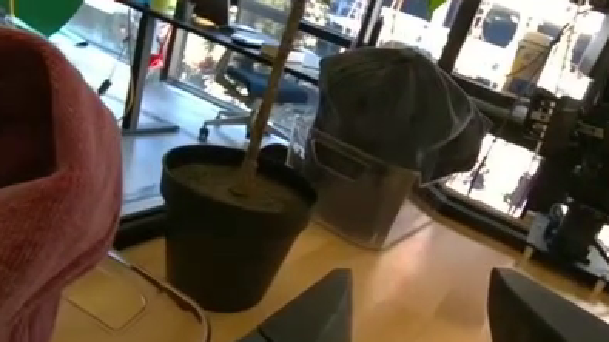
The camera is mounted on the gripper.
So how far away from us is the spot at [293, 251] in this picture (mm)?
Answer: 528
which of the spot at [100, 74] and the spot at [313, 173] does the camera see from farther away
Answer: spot at [100, 74]
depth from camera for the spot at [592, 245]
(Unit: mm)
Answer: 683
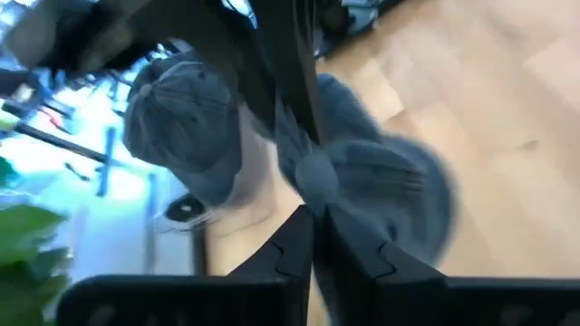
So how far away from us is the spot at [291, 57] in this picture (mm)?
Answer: 115
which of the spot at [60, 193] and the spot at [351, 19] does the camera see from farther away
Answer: spot at [60, 193]
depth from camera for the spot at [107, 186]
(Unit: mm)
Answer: 2384
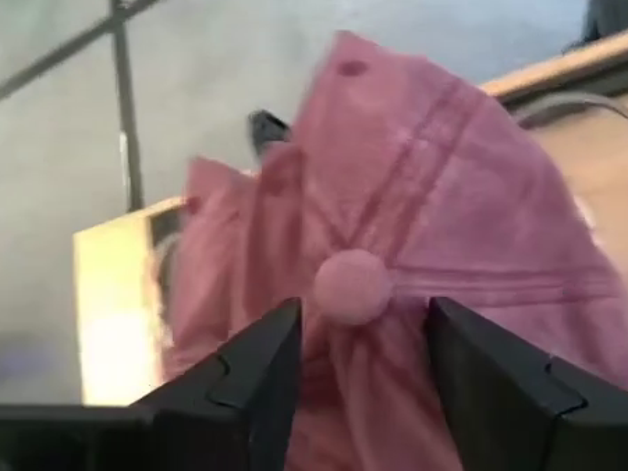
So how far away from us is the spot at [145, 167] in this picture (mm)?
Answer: 1502
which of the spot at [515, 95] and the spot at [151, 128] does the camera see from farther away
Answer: spot at [151, 128]
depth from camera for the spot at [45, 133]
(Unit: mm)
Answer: 1694
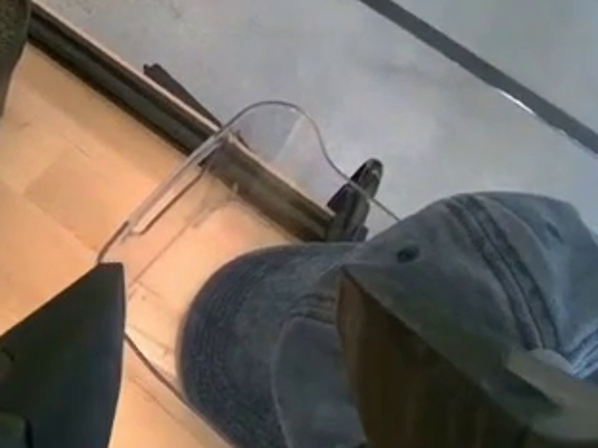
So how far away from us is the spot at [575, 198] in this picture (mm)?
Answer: 1728
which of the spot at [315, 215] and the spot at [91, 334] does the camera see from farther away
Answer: spot at [315, 215]
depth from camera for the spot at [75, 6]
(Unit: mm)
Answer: 1437
